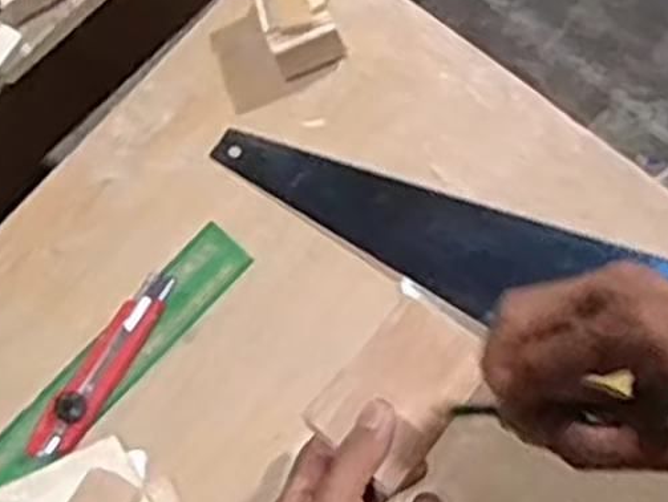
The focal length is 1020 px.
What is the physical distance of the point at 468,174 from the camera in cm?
73.0

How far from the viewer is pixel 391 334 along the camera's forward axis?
531 mm

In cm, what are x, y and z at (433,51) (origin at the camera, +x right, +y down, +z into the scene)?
(7.4, -14.8, 76.4)

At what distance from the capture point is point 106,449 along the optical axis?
0.692m

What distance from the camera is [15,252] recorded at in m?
0.759

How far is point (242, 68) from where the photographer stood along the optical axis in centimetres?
78.7

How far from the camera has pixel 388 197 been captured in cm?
73.0

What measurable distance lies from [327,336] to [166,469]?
0.142m

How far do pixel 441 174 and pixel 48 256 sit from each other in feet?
0.966

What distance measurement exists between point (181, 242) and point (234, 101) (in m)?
0.117

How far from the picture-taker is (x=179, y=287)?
73.4cm

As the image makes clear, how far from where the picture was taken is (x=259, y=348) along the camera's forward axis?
718mm

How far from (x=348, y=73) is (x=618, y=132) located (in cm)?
89.5

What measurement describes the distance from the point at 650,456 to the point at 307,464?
18.7 centimetres

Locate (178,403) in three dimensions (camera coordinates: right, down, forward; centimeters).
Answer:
(-10.8, 10.6, 70.8)

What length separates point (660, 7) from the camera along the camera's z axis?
1639mm

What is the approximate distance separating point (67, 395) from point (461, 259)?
287 mm

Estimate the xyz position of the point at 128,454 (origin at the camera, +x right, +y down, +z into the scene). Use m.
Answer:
(-0.139, 0.138, 0.692)
